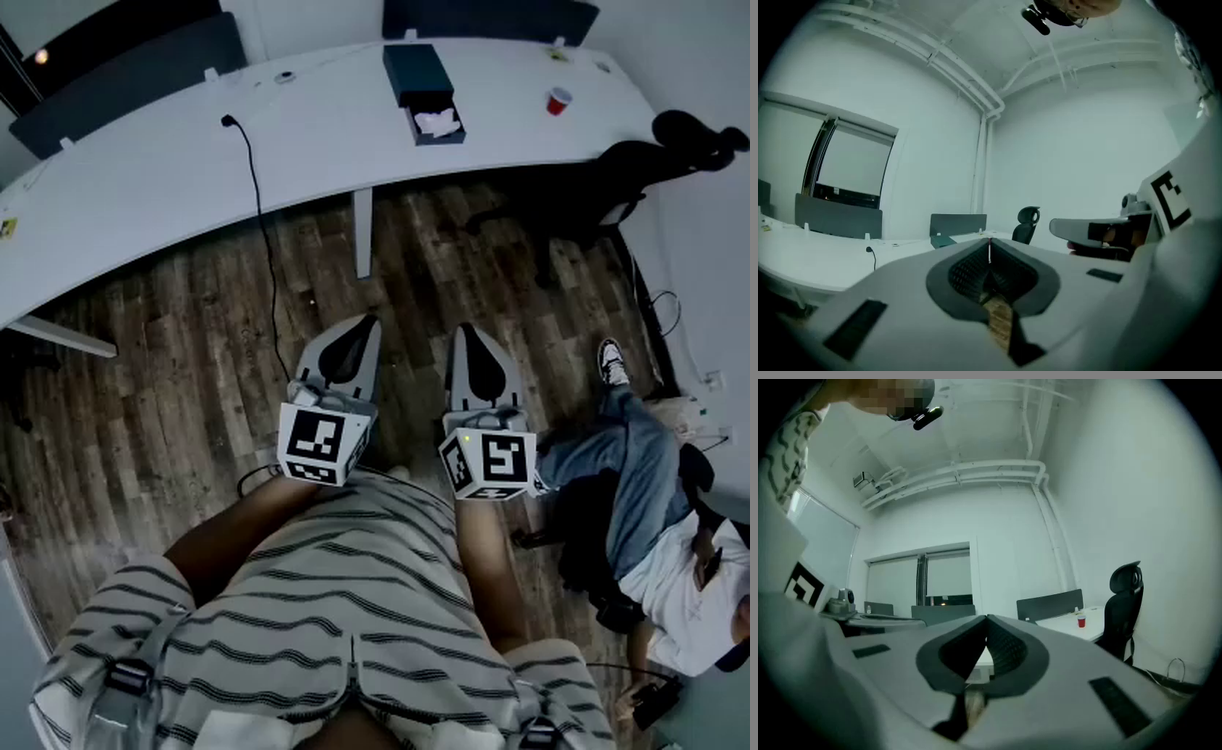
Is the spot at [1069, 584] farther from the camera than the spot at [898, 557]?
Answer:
No.
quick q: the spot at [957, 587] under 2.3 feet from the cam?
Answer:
No.
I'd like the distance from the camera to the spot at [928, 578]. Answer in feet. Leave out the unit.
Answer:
4.9
